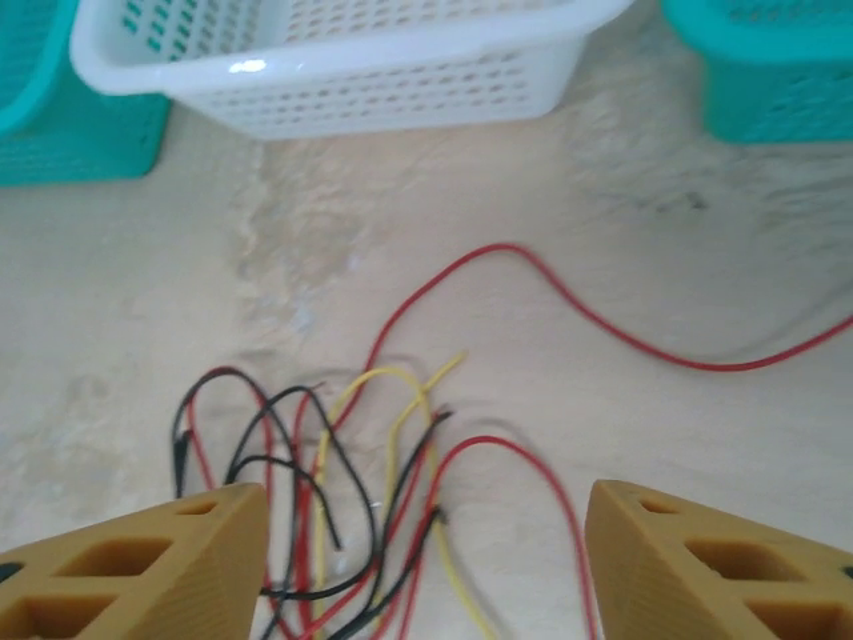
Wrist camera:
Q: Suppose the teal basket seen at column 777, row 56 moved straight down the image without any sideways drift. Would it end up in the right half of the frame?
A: Yes.
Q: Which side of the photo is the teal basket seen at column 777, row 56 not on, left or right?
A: Left.
